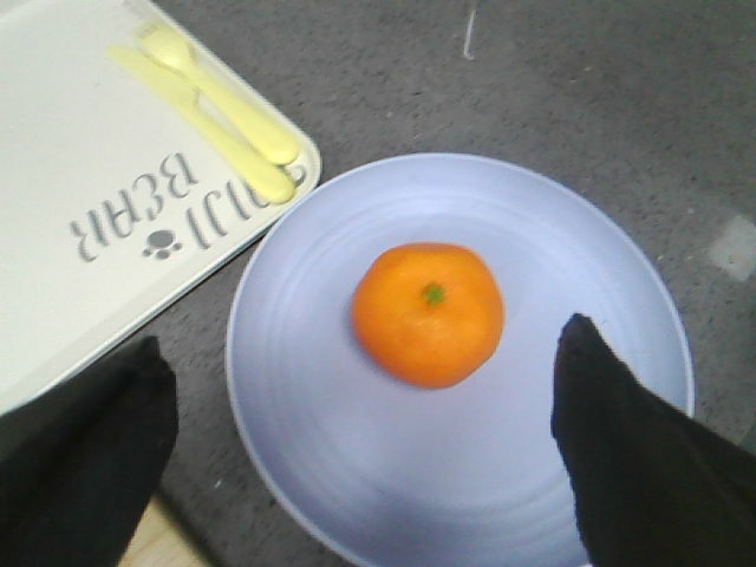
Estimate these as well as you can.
1. From this vantage point, how far off is the lavender plate in centimetres? Leave out the unit.
28.7
2. I'm wondering whether the whole orange is less wide than 5 cm.
no
3. distance from camera to the cream tray in centimetres? Leave out the unit.
35.5
4. distance from camera to the whole orange in centimetres? Leave out the unit.
25.5
